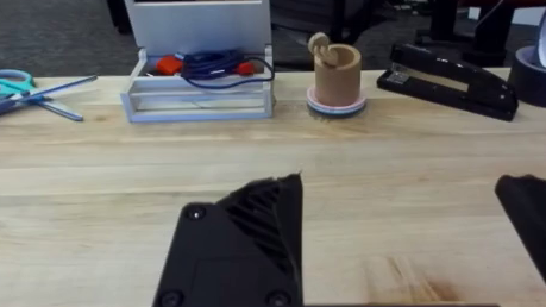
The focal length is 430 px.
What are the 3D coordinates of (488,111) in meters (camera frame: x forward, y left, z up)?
(0.535, -0.274, 0.054)

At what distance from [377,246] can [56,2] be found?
4.165 m

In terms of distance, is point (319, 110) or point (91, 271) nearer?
point (91, 271)

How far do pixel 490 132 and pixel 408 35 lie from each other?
8.155 ft

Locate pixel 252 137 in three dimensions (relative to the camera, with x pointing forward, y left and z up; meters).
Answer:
(0.526, 0.024, 0.019)

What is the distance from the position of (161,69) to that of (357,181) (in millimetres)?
309

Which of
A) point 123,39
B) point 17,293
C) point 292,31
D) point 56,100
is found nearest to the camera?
point 17,293

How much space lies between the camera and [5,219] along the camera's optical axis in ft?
1.432

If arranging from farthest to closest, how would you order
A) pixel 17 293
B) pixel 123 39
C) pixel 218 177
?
pixel 123 39, pixel 218 177, pixel 17 293

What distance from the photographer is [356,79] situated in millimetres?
538

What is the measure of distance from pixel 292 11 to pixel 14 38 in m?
2.267

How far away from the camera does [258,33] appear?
1.917 ft

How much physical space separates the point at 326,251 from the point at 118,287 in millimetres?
175

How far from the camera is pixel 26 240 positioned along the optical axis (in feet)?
1.349

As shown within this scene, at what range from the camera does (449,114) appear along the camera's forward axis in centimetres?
54.3

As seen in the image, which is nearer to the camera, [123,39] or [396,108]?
[396,108]

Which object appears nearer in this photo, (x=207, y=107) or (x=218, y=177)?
(x=218, y=177)

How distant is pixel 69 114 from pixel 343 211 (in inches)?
15.31

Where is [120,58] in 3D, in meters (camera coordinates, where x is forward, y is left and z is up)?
(2.823, 0.961, 0.600)

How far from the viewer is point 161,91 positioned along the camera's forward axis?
22.25 inches

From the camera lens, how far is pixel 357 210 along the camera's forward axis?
0.416 meters

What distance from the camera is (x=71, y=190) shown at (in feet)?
1.527

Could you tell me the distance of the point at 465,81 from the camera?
0.538 metres
